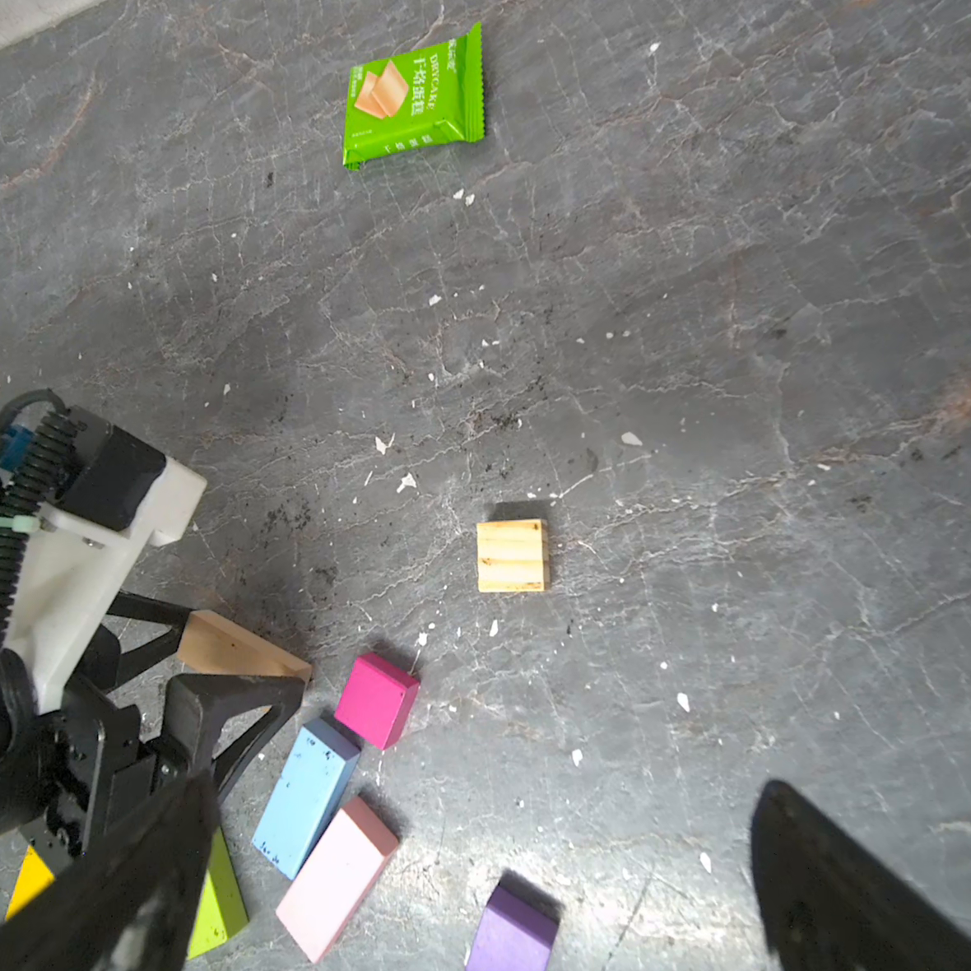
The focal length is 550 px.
**Question:** If this photo were flipped horizontally, which side of the pink bar at (353,852) would the small tan cube at (512,543) appear on, left or right?
**Answer:** left

**Question:** A tool is carried from the pink bar at (353,852) straight over to the small tan cube at (512,543). Does it head left or right in the picture?
**Answer:** right

**Question:** Suppose the photo is turned upside down. Does the green snack packet at (413,104) end up nearer the top than the pink bar at (353,852)?
**Answer:** no

